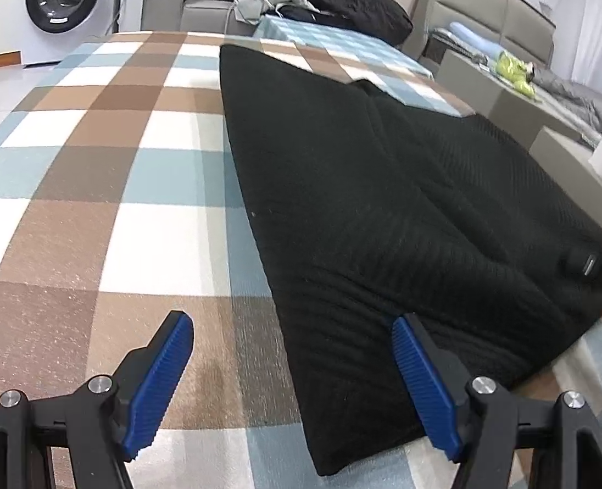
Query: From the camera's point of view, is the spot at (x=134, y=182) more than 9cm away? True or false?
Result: true
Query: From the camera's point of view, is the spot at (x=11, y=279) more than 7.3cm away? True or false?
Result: true
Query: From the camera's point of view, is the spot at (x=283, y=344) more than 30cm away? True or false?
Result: false
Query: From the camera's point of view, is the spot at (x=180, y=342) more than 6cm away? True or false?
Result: true
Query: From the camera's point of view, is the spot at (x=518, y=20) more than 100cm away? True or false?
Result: true
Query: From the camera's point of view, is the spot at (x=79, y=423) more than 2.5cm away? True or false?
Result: true
